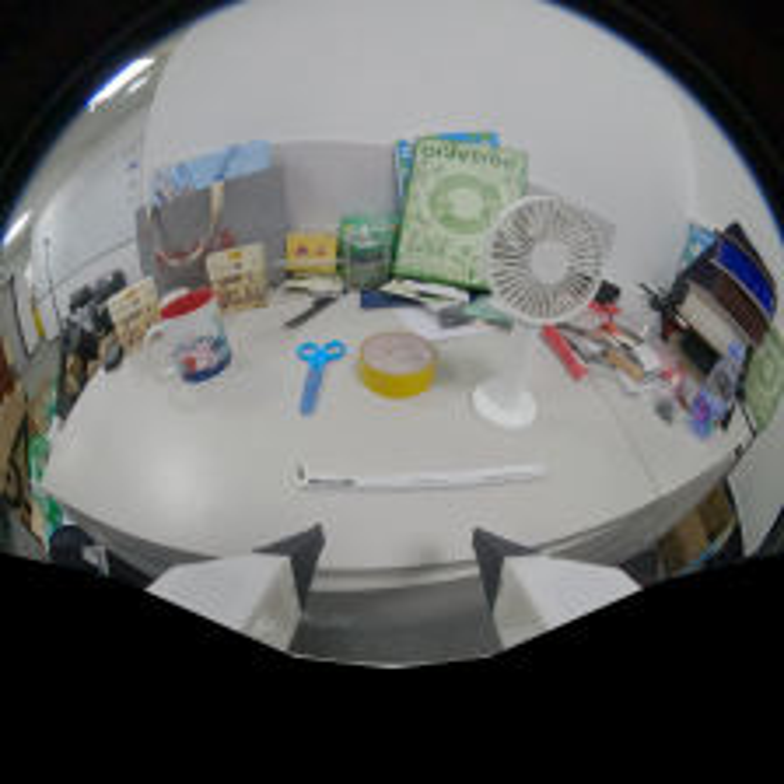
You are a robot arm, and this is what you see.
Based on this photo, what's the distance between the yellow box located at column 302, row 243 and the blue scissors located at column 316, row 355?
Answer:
approximately 27 cm
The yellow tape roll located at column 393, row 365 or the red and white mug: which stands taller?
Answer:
the red and white mug
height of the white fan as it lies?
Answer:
approximately 21 cm
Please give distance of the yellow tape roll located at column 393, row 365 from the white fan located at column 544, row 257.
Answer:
approximately 20 cm
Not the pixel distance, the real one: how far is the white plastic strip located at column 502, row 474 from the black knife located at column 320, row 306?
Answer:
approximately 38 cm
